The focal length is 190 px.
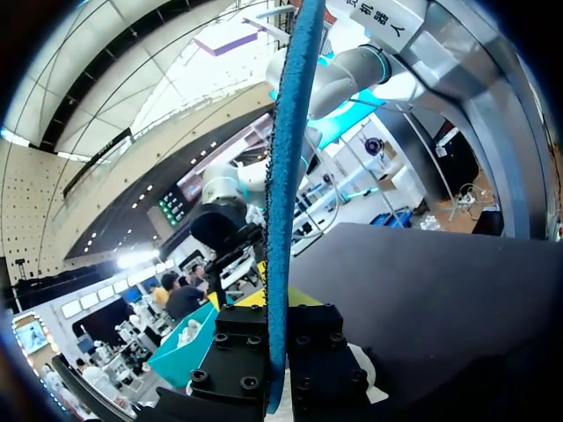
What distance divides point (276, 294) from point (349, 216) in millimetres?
3708

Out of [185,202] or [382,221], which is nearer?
[382,221]

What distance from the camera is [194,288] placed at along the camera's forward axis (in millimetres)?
1739

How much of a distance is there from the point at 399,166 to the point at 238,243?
211.3 cm

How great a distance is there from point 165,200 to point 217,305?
7.00 m

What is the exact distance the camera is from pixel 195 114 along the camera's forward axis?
16.005ft

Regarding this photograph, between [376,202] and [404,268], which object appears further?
[376,202]

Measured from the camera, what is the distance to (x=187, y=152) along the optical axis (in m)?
5.42

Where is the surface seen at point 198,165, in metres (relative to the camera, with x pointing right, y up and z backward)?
(-2.880, 1.771, -6.011)

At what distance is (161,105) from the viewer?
407.8 centimetres

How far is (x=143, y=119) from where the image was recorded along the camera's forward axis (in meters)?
4.10

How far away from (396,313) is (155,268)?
7.28 metres

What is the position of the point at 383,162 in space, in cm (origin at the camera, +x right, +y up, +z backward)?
(150.2, 77.3, -232.1)

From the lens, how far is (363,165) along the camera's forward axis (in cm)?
134.0

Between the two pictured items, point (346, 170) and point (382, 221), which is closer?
point (382, 221)

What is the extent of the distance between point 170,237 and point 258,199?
6.72 meters

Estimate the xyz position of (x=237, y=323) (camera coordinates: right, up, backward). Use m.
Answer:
(-0.018, -0.046, -0.068)

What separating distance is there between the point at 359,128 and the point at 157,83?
5266 mm

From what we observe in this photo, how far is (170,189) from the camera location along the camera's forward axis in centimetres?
591.4

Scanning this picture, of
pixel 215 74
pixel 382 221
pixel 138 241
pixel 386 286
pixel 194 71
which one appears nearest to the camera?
pixel 386 286

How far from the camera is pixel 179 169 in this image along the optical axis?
5775mm

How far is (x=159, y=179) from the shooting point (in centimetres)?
542.3

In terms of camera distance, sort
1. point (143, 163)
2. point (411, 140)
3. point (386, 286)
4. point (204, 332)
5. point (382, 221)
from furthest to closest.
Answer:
1. point (143, 163)
2. point (382, 221)
3. point (411, 140)
4. point (204, 332)
5. point (386, 286)
